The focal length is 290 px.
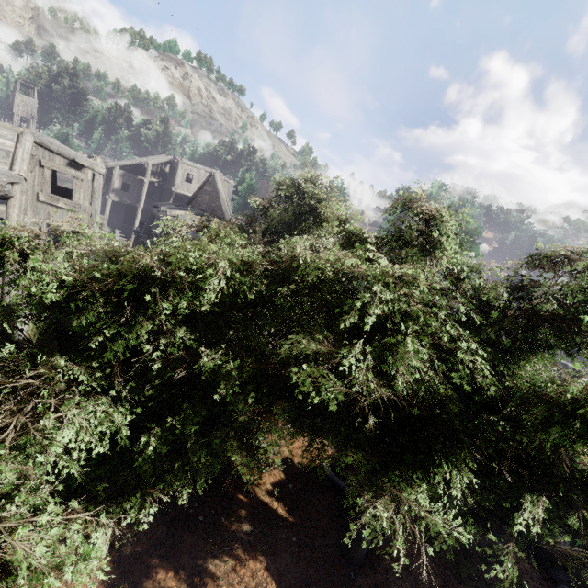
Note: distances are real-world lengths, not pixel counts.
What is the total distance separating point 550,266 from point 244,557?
921cm

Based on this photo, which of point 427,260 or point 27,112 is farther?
point 27,112

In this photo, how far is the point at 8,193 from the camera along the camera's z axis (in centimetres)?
908

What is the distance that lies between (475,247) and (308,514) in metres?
23.2

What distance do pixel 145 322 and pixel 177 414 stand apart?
4.92ft

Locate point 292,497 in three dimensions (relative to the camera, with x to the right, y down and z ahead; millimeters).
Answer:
(-40, 5943, 8586)

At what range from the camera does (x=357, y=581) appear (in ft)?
22.2

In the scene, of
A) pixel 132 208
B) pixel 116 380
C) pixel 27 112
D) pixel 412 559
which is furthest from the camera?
pixel 27 112

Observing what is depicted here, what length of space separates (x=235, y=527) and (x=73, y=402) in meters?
6.26

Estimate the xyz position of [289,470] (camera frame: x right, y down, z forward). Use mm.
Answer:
(-132, 5630, 9359)

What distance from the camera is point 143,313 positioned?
429cm

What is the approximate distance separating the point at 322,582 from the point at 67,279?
8.11 m

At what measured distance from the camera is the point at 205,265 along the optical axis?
12.8 feet

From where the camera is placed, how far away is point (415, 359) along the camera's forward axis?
11.6 ft

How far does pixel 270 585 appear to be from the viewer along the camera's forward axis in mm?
6531

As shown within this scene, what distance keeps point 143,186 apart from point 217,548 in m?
31.7

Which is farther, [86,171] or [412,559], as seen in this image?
[86,171]

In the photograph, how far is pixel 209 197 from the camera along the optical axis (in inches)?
840

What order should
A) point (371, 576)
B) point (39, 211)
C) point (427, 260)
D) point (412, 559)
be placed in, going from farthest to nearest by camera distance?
point (39, 211), point (412, 559), point (371, 576), point (427, 260)

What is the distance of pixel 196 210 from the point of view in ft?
72.5

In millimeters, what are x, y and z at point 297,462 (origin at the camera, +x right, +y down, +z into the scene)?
(106, 5569, 9711)

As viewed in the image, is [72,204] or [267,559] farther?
[72,204]

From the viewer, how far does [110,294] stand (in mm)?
3777
